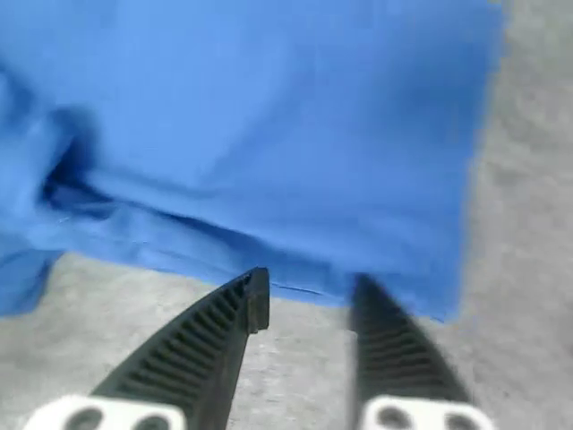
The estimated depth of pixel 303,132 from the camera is 7.4 inches.
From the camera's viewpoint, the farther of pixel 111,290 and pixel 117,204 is pixel 111,290.
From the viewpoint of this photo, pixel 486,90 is 7.2 inches away.
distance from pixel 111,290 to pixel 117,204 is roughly 2.3 inches
